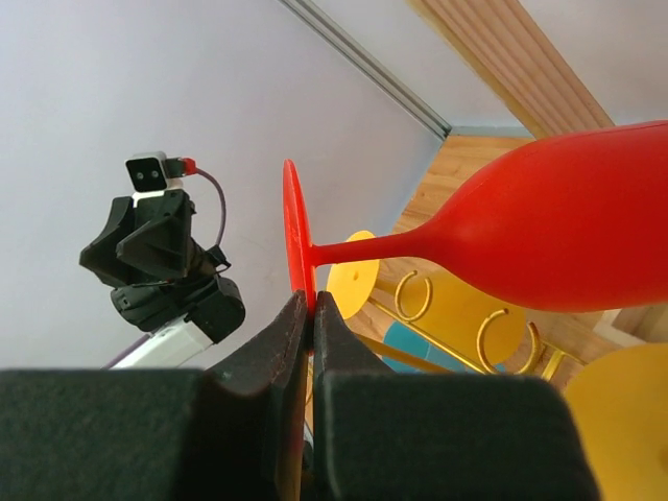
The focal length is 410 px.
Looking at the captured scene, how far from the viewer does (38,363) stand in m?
0.80

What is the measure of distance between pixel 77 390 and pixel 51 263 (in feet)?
2.92

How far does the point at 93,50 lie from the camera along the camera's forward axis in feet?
2.29

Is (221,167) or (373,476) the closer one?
(373,476)

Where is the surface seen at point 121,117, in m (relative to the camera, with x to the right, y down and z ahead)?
(-0.386, -0.240, 0.741)

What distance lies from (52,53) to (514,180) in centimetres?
81.8

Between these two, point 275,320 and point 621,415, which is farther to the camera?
point 621,415

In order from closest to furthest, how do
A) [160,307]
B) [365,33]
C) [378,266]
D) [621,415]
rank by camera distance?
[621,415], [378,266], [160,307], [365,33]

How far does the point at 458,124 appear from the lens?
0.94 meters

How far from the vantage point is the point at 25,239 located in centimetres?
73.7

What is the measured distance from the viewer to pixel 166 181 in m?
0.46

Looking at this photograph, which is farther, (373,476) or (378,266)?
(378,266)

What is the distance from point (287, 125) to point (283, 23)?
0.20m

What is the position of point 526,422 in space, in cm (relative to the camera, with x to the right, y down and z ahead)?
(1.5, 1.4, 3.2)

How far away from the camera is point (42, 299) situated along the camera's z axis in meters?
0.77

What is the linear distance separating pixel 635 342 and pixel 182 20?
0.84 meters

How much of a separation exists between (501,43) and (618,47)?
0.33 meters

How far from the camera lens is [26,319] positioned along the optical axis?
77.3cm

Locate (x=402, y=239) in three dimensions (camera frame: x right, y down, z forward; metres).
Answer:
(0.027, -0.003, 0.153)

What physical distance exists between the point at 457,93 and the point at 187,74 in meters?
0.53

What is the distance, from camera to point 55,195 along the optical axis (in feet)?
2.42

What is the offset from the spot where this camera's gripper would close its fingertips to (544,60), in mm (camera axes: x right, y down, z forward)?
(154, -149, 129)

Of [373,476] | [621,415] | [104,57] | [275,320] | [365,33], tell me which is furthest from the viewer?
[365,33]

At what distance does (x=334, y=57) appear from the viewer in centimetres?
85.2

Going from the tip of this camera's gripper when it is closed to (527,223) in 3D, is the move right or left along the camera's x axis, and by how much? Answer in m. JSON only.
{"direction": "right", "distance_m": 0.071}

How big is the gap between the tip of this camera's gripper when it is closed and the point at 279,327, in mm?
44

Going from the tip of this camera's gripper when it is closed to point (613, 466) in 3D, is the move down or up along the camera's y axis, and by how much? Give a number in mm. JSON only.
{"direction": "down", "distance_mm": 57}
